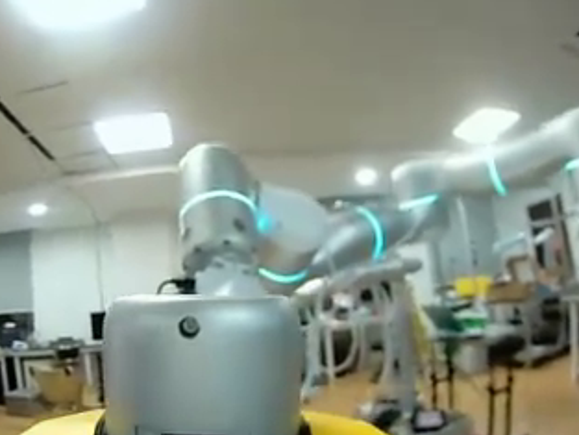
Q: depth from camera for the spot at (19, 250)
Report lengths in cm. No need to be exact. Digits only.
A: 432
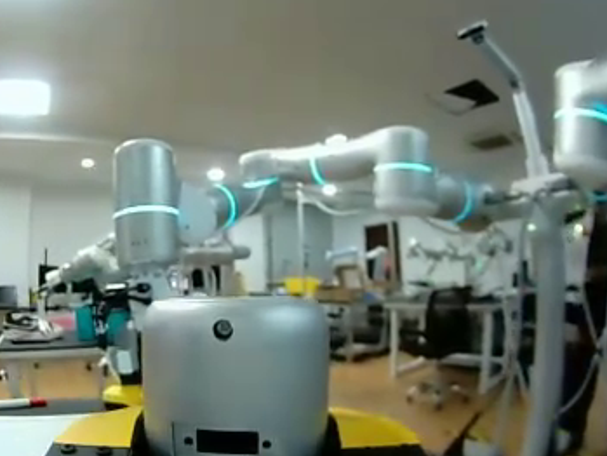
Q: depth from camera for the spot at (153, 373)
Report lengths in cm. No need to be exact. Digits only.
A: 8
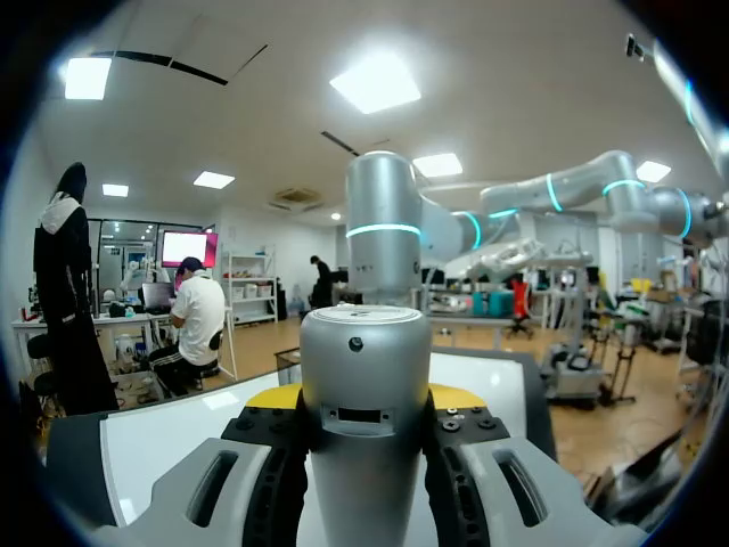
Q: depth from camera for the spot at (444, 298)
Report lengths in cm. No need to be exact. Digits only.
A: 186
